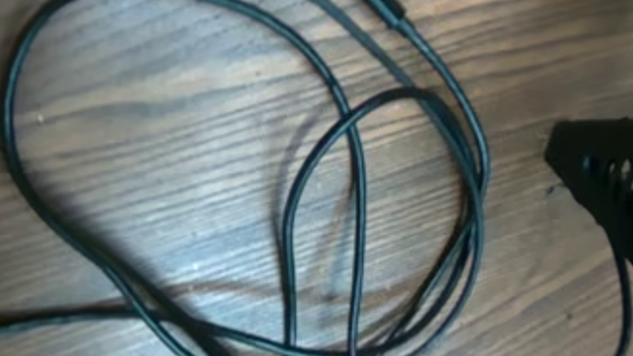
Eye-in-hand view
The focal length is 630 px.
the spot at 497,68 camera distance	29.0 cm.
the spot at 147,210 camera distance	25.7 cm.
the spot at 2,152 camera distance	23.0 cm.
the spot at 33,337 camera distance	25.8 cm.
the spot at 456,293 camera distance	32.8 cm.
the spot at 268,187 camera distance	27.2 cm.
